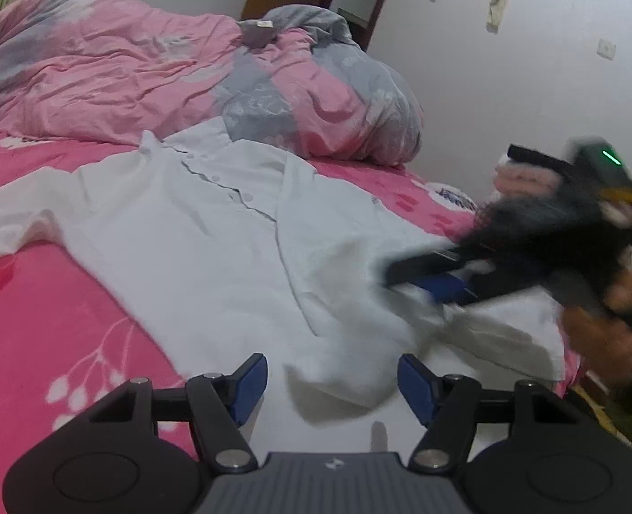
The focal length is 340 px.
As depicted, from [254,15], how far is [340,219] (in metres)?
2.242

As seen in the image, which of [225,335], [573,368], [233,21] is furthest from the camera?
[233,21]

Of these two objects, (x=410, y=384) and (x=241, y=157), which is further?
(x=241, y=157)

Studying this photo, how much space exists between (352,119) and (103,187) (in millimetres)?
530

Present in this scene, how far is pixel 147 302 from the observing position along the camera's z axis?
205 mm

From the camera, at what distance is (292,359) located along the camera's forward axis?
0.643 ft

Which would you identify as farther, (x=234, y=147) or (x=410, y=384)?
(x=234, y=147)

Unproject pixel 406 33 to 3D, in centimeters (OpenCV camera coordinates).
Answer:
(51.8, -135.5, 163.5)

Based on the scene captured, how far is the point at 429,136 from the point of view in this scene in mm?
1620

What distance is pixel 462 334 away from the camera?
0.844ft

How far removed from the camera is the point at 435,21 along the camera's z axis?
58.18 inches

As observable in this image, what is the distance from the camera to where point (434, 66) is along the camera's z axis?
60.43 inches

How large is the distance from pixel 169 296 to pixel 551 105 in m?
1.620

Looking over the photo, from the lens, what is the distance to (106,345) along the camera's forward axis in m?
0.166

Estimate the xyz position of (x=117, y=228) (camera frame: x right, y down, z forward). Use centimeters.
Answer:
(-17.9, -2.8, 26.4)

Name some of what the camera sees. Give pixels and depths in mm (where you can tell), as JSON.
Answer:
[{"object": "crumpled pink-and-grey duvet", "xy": [186, 72], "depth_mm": 627}, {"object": "white wall", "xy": [533, 86], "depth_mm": 1158}, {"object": "white shirt", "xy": [204, 239], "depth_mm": 293}, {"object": "pink bedsheet", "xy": [37, 325]}]

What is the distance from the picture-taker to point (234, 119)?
561mm

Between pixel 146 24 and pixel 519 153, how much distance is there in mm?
893
